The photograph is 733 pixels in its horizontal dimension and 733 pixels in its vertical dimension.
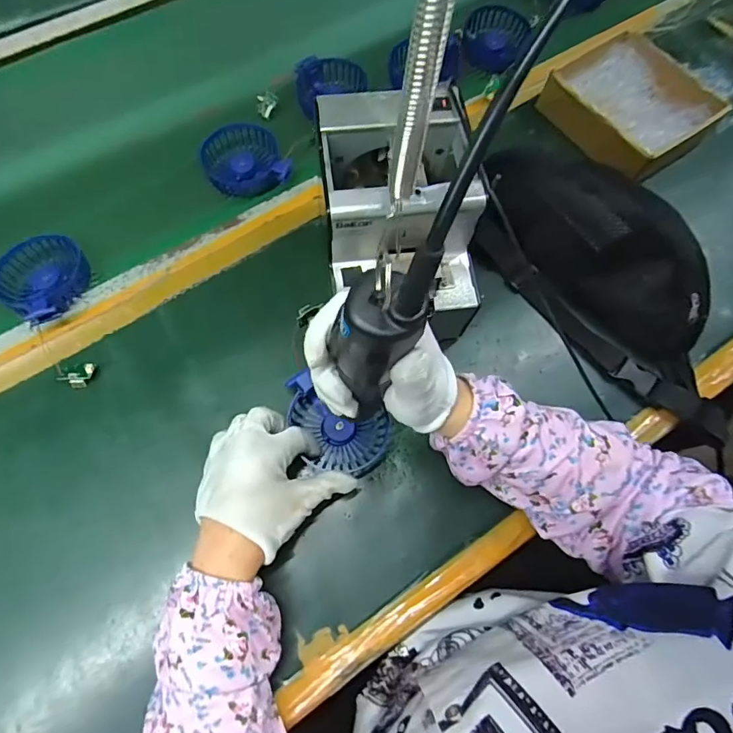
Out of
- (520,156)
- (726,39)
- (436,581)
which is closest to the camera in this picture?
(436,581)

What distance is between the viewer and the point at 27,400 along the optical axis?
434mm

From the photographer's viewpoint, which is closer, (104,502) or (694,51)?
(104,502)

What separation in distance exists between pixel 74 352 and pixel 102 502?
0.149m

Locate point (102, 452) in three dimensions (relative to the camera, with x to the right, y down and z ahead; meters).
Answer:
(-0.243, 0.078, 0.427)

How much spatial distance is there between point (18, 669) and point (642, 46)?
2.756 ft

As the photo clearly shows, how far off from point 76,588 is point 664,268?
1.910 ft

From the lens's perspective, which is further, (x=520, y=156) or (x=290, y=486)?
(x=520, y=156)

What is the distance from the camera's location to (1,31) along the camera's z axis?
1.948 ft

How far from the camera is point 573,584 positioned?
17.50 inches

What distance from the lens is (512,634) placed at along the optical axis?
0.333 meters

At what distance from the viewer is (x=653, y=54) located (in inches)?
20.40

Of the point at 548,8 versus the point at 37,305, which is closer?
the point at 37,305

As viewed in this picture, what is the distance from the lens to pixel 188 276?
48.2cm

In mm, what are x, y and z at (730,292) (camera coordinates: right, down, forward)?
(374, -77, 497)

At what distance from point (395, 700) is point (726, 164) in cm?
66.3

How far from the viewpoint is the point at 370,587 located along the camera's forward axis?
0.407 m

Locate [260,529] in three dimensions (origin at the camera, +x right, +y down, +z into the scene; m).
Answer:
(-0.078, 0.120, 0.350)

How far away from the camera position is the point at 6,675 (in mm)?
368

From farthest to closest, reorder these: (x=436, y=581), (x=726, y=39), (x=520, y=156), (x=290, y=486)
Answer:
(x=726, y=39)
(x=520, y=156)
(x=436, y=581)
(x=290, y=486)

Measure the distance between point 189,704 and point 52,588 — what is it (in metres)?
0.166

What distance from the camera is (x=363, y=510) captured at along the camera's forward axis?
0.428 metres

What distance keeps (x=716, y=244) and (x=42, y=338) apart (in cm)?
70.2
